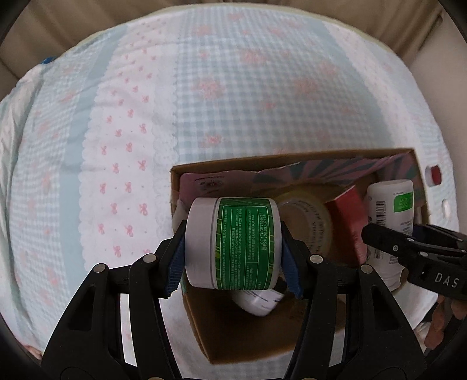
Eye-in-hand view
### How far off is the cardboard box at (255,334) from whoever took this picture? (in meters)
The cardboard box at (255,334) sits about 0.136 m away.

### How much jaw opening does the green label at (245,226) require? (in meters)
It's about 0.034 m across.

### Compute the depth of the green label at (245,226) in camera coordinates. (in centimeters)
Roughly 10.5 cm from the viewpoint.

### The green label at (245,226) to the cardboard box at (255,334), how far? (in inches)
My estimate is 5.5 in.

